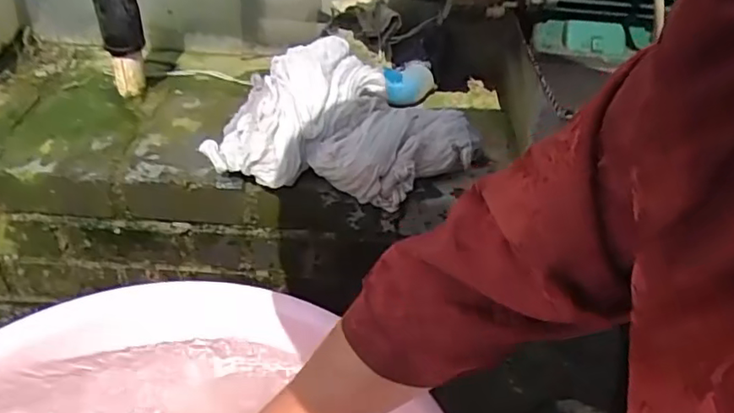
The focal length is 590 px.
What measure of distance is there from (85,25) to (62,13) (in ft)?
0.10

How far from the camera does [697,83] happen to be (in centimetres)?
20.3

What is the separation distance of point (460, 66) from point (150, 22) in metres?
0.40

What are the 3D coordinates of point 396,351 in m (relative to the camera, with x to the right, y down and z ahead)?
(0.017, 0.085, 0.343)

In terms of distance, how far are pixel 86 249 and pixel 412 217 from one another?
34.1cm

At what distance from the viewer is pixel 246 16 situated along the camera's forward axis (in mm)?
760

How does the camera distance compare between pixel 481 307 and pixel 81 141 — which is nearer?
pixel 481 307

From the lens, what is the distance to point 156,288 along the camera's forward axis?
51.9cm

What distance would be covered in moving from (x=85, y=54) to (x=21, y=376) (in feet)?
1.39

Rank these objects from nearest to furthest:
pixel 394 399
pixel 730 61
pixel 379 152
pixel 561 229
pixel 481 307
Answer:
pixel 730 61
pixel 561 229
pixel 481 307
pixel 394 399
pixel 379 152

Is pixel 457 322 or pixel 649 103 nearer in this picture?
pixel 649 103

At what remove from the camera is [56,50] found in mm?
737

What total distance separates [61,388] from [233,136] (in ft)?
0.85

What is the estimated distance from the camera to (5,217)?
23.10 inches

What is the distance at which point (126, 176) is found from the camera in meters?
0.55

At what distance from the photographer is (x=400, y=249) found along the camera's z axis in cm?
35.2

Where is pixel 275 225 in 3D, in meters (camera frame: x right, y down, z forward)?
(-0.091, 0.019, 0.584)

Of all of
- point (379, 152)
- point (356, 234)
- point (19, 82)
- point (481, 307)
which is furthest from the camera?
point (19, 82)

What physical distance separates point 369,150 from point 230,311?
19.0cm

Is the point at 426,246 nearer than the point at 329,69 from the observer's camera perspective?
Yes

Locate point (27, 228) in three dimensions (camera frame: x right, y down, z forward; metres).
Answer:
(-0.345, 0.022, 0.596)

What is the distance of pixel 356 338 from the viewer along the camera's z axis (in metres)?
0.36

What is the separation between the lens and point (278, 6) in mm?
732
